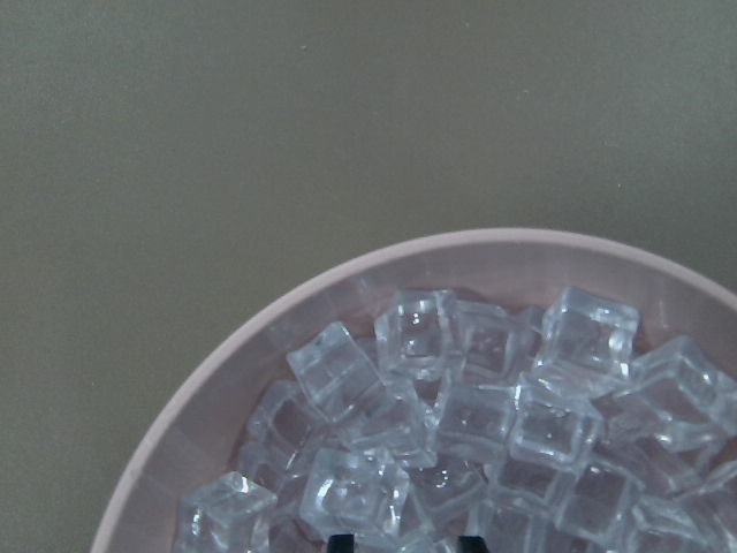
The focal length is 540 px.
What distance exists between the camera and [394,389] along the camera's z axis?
0.535 feet

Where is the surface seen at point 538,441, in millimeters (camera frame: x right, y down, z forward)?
(52, 50, 166)

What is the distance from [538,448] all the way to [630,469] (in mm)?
30

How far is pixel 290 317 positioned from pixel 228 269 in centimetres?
10.3

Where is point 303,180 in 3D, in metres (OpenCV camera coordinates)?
(-0.029, -0.043, 0.233)

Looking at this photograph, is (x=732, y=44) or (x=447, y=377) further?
(x=732, y=44)

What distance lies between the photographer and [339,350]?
0.157m

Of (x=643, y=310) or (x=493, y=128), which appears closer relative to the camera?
(x=643, y=310)

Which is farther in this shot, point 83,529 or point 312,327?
point 83,529

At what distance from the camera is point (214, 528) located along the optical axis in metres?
0.150

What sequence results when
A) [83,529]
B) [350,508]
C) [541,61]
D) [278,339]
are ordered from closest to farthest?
[278,339]
[350,508]
[83,529]
[541,61]

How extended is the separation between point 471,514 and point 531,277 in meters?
0.079

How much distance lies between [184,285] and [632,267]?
0.169 m

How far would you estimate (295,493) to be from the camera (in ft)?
0.527

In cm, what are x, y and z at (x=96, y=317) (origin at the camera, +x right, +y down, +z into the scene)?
(-11.3, 1.6, 22.1)

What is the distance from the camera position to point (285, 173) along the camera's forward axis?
233 millimetres

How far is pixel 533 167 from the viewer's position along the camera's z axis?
238 mm

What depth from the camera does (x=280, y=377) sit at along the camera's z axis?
6.23 inches

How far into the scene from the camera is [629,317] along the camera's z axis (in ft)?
0.515

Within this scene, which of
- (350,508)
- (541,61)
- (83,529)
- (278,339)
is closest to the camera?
(278,339)

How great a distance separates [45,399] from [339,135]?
0.164 meters

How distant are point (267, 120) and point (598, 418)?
0.176 meters

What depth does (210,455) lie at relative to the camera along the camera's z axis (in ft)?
0.492
